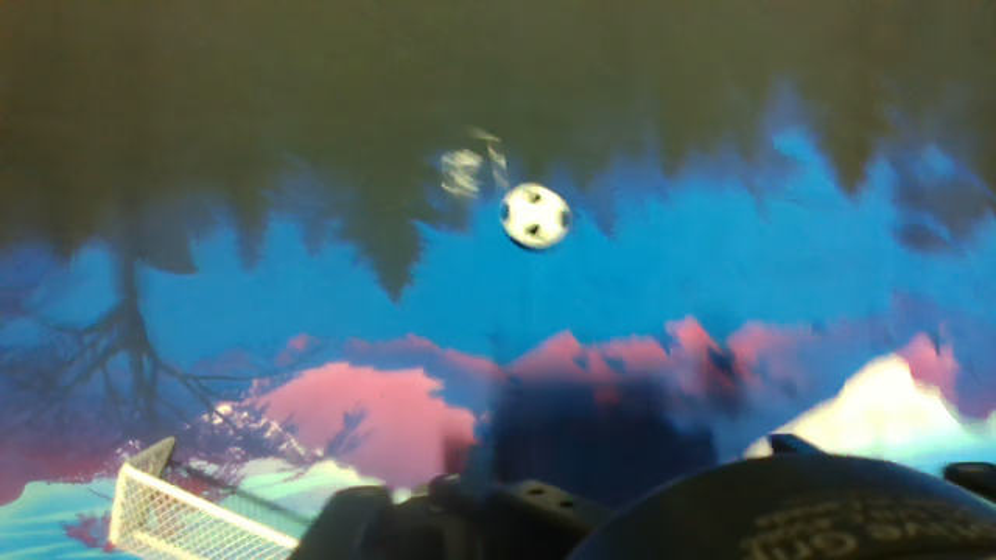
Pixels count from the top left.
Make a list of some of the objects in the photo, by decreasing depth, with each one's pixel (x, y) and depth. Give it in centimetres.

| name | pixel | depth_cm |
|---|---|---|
| white toy soccer goal | [151, 518] | 39.5 |
| white black soccer ball | [534, 217] | 39.5 |

